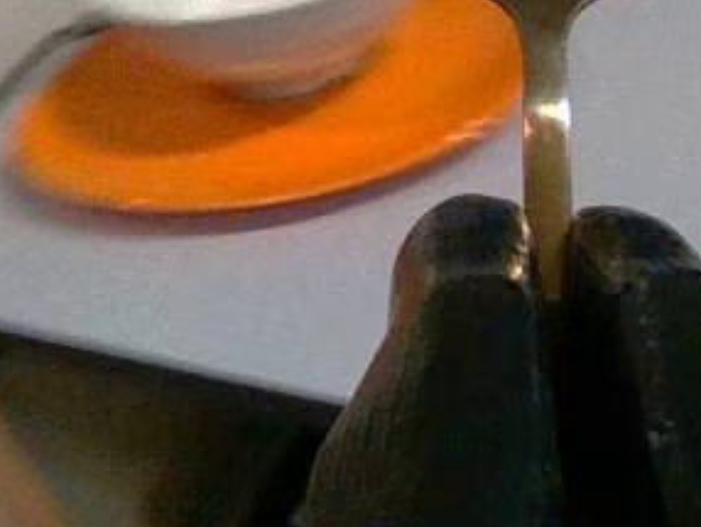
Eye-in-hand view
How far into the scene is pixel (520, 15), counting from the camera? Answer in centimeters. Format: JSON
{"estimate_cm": 11.2}
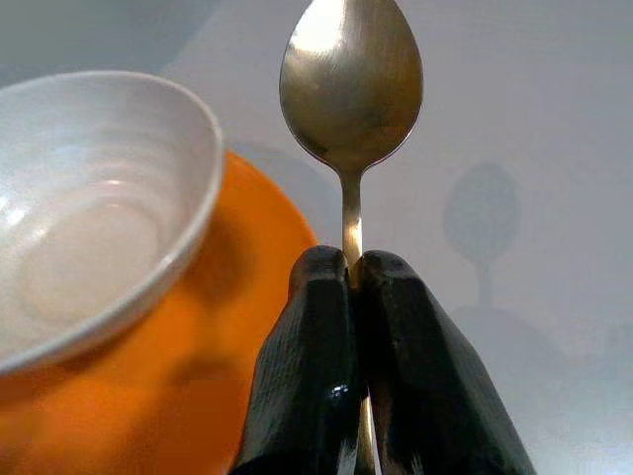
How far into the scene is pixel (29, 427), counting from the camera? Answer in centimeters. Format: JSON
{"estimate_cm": 14.7}
